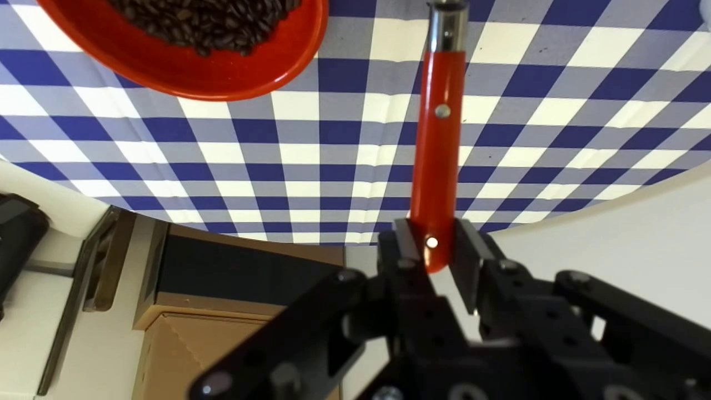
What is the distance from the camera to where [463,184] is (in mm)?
549

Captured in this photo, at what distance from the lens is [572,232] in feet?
2.31

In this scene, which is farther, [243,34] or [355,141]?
[355,141]

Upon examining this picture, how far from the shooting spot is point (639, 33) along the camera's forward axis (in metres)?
0.34

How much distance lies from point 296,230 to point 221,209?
124 mm

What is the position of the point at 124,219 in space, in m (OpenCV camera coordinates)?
(-0.526, 0.045, 0.930)

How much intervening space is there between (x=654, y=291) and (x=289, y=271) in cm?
87.8

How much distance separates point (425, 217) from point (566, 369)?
0.08 metres

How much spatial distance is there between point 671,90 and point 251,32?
1.326 ft

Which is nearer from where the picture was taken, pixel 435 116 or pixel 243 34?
pixel 435 116

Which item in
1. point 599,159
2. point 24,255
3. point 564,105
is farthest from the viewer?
point 24,255

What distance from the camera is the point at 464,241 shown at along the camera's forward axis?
0.15 metres

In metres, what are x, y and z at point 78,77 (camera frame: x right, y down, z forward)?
(-0.238, -0.106, 0.352)

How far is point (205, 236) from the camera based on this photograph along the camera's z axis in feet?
3.62

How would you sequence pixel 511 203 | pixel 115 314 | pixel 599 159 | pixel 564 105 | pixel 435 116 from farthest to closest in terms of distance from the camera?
pixel 115 314
pixel 511 203
pixel 599 159
pixel 564 105
pixel 435 116

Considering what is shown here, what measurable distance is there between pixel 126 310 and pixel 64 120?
3.055 feet

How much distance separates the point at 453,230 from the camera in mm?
161

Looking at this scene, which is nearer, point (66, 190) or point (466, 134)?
point (466, 134)

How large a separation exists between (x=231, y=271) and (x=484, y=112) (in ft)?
2.87

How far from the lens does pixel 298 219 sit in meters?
0.62

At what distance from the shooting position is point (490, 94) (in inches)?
15.58

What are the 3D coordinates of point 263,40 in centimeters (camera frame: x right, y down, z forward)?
(-6.6, -11.5, 29.4)

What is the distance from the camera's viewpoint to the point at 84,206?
0.95 meters
